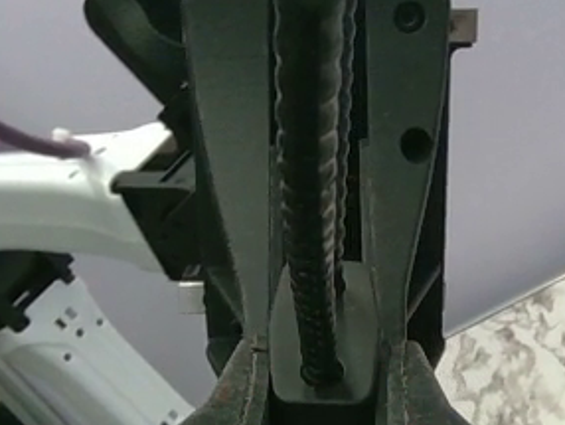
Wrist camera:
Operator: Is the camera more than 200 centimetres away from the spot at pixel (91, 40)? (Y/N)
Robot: N.
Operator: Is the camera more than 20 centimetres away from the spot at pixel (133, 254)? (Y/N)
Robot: Y.
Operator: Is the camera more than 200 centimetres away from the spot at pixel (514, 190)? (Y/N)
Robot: N.
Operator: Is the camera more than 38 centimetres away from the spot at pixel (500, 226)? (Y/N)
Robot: Y.
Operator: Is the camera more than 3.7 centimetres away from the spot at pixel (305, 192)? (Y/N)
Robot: Y.
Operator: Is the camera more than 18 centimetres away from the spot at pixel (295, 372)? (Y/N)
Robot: N.
